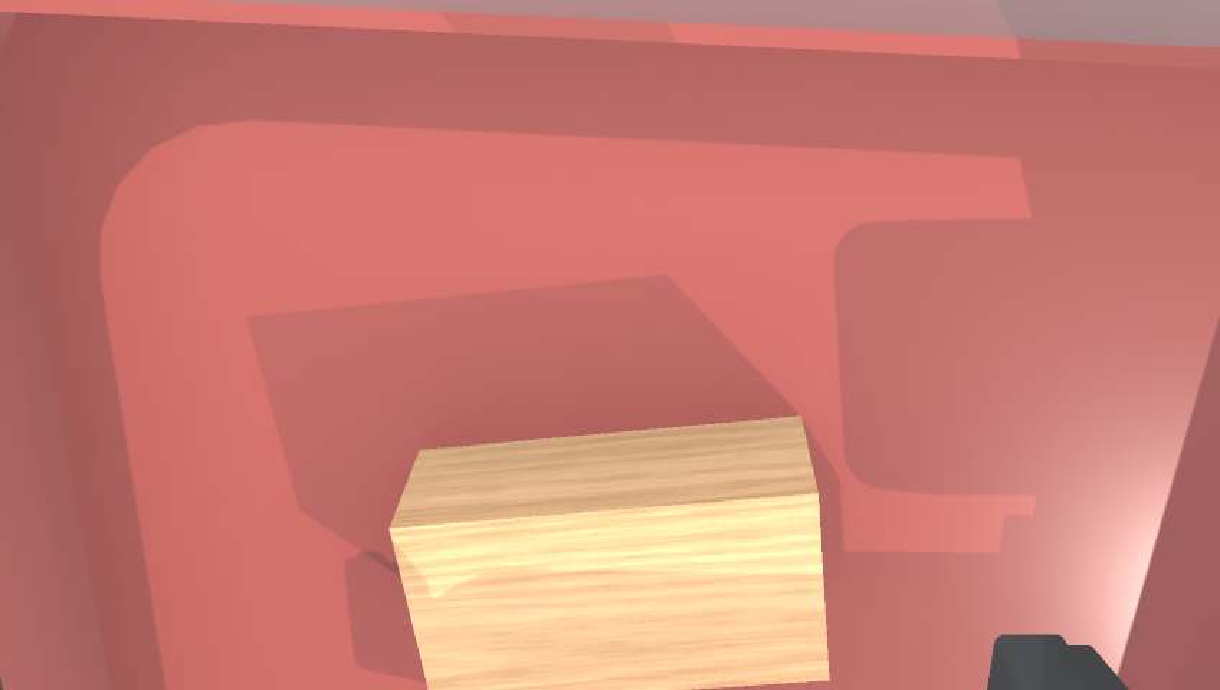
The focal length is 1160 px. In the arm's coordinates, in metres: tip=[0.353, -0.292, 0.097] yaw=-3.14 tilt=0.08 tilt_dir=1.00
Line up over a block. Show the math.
Block: pixel (617, 561)
Where the gripper would land: (572, 297)
Gap right in the picture ≈ 0.010 m
Gap up in the picture ≈ -0.036 m
Picture right, in the arm's axes = (cos(yaw), sin(yaw)) = (cos(-3.14), sin(-3.14)) = (-1.000, -0.002)
Picture up, in the arm's axes = (-sin(yaw), cos(yaw)) = (0.002, -1.000)
Move = gap right · picture right + gap up · picture up = 0.010 · (-1.000, -0.002) + (-0.036) · (0.002, -1.000) = (-0.010, 0.036) m
Goal = tip + move = (0.353, -0.292) + (-0.010, 0.036) = (0.343, -0.256) m
Length of the move = √((-0.010)² + 0.036²) = 0.037 m
Already lined up (within 0.02 m)? 0.037 ≥ 0.02, so no
